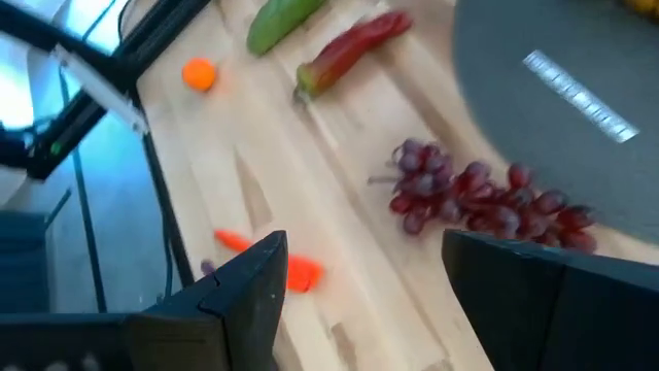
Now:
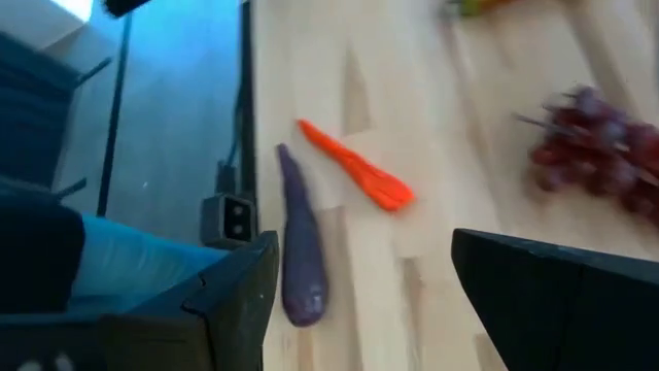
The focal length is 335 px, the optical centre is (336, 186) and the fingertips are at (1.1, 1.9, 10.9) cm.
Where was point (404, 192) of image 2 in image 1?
[311, 268]
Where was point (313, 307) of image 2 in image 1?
out of view
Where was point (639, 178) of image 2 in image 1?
[465, 208]
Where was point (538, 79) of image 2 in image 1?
[385, 135]
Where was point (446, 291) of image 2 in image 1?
[372, 344]
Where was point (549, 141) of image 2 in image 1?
[399, 193]
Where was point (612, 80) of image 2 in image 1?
[439, 121]
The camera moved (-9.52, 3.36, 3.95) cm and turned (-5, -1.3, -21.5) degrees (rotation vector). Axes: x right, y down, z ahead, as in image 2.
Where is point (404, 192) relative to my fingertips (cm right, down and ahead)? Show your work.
Same point in image 1: (311, 268)
Lens distortion: small
With the camera's turn undone = (311, 268) rotated by (5, 1.3, 21.5) degrees = (296, 225)
Disparity in x = 296 − 404 = -108 px
Pixels from centre = 296 − 336 = -40 px
Depth = (focal length × move right − pixels from centre × move ahead) ÷ disparity = (335 × (-9.52) − (-40) × 3.95) ÷ (-108) = (-3189.2 − (-158)) ÷ (-108) = -3031.2 ÷ (-108) = 28.1 cm
Right of the camera = (x − centre x) × depth ÷ focal length = (404 − 336) × 28.1 ÷ 335 = 5.7 cm
Down from the camera = (y − centre y) × depth ÷ focal length = (192 − 186) × 28.1 ÷ 335 = 0.5 cm
From the fingertips = (right, down, depth) − fingertips = (5.7, 0.5, 28.1) − (1.1, 1.9, 10.9) = (4.6, -1.4, 17.2) cm
Is that point where the fingertips would close? no
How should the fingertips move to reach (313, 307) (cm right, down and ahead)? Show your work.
Same point in image 1: out of view, so can't triangulate
Depth ≈ 26.2 cm
Right of the camera = (x − centre x) × depth ÷ focal length = (313 − 336) × 26.2 ÷ 335 = -1.8 cm
Down from the camera = (y − centre y) × depth ÷ focal length = (307 − 186) × 26.2 ÷ 335 = 9.5 cm
From the fingertips = (right, down, depth) − fingertips = (-1.8, 9.5, 26.2) − (1.1, 1.9, 10.9) = (-2.9, 7.6, 15.3) cm
Is that point where the fingertips would close? no
